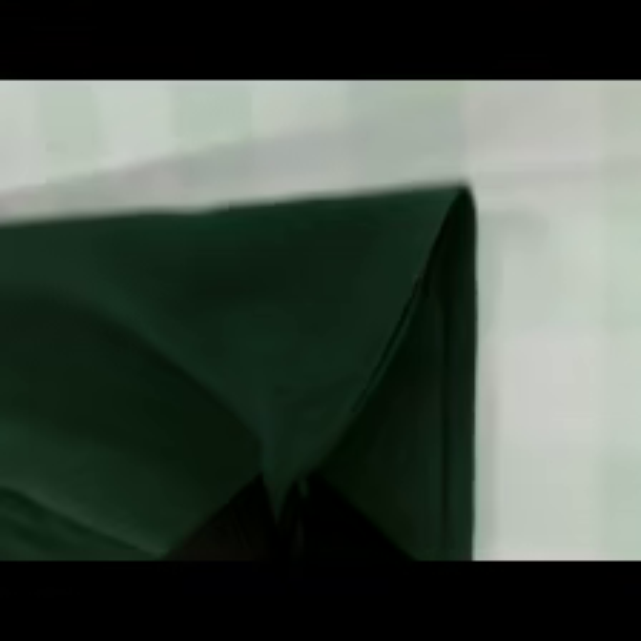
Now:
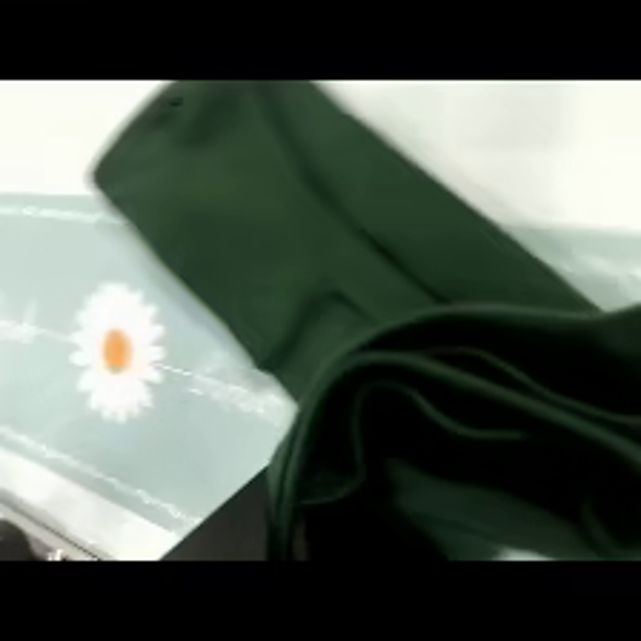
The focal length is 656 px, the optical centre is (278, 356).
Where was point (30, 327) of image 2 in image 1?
out of view
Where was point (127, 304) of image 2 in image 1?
out of view
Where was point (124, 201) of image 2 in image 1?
out of view
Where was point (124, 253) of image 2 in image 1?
out of view
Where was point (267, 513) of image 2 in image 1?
on the gripper
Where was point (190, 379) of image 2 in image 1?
out of view
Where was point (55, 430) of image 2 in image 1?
out of view
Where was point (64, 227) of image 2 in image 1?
out of view
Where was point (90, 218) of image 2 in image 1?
out of view
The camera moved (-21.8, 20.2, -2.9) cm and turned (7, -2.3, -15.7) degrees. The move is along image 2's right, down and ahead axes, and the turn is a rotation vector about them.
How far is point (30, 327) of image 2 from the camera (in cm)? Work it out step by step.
Same point in image 1: out of view, so can't triangulate
Depth by eye: about 66.3 cm
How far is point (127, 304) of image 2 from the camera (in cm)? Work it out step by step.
Same point in image 1: out of view, so can't triangulate
Depth by eye: about 57.2 cm
